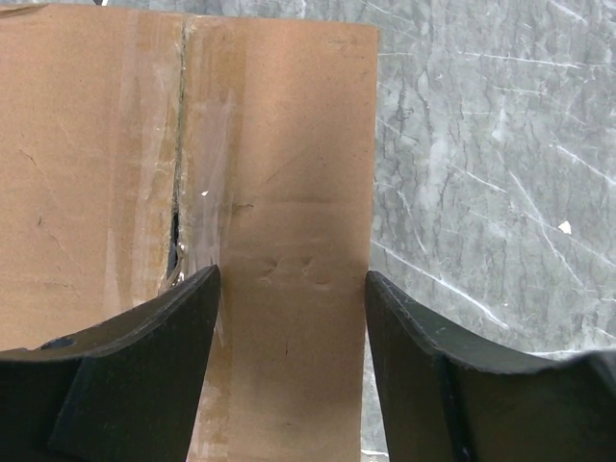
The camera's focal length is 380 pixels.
The spot at <177, 279> or the spot at <589, 175>, which one's closer? Use a full sentence.
Answer:
Of the spot at <589, 175> and the spot at <177, 279>, the camera is closer to the spot at <177, 279>.
The spot at <591, 213> or the spot at <173, 295>, which one's closer? Use a full sentence.
Answer:
Of the spot at <173, 295> and the spot at <591, 213>, the camera is closer to the spot at <173, 295>.
Estimate the camera's range to the spot at <590, 53>. [meters] Use a full sentence.
Answer:
Seen from the camera, the spot at <590, 53> lies at a depth of 0.268 meters.
Camera-to-spot at <380, 141> range? [meters] Use a full sentence.
Answer:
The z-distance from the camera to the spot at <380, 141> is 0.260 meters.
